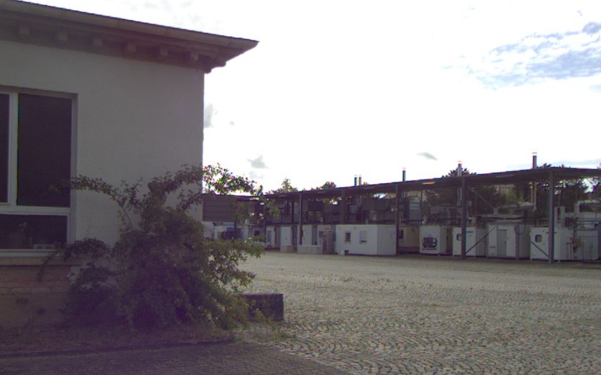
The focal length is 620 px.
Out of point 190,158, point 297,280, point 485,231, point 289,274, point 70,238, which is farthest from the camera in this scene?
point 485,231

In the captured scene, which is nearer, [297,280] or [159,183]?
[159,183]

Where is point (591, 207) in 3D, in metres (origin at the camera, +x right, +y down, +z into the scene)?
(22.80, 1.67, 54.54)

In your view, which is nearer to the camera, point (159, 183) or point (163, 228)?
point (163, 228)

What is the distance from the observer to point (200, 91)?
31.7 feet

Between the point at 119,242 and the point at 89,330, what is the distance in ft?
4.19

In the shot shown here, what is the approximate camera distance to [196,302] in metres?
7.52

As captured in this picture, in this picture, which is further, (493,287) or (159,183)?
(493,287)

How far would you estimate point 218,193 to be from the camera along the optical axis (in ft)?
27.2

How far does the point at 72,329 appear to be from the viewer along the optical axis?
7234mm

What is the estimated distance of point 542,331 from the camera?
995cm

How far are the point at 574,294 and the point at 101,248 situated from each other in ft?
42.9

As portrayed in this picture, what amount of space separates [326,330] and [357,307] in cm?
303

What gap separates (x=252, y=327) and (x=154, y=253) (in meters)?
2.05

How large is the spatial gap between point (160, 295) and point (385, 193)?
62348mm

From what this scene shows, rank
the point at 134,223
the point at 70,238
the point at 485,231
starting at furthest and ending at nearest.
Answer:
the point at 485,231 → the point at 134,223 → the point at 70,238

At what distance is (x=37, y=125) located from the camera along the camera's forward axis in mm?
13969

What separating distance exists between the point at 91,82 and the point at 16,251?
252cm

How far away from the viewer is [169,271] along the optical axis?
25.6 ft

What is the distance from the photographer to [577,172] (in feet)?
174

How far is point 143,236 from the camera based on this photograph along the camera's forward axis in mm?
7855

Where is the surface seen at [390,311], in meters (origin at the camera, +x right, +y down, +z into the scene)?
(1.60, 2.21, 11.73)

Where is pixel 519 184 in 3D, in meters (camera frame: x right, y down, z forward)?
(19.58, -0.15, 61.29)
